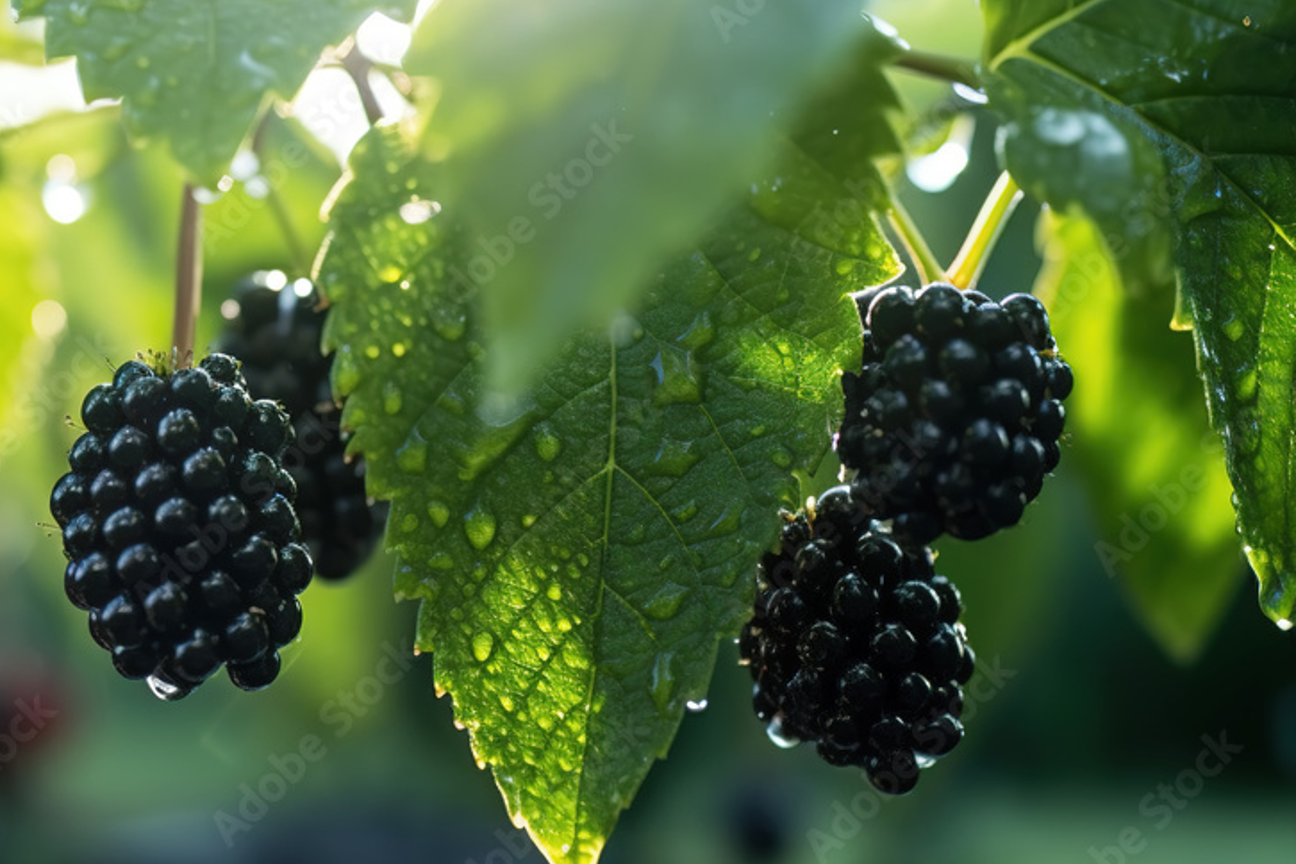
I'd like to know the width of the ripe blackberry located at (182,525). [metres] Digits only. 0.019
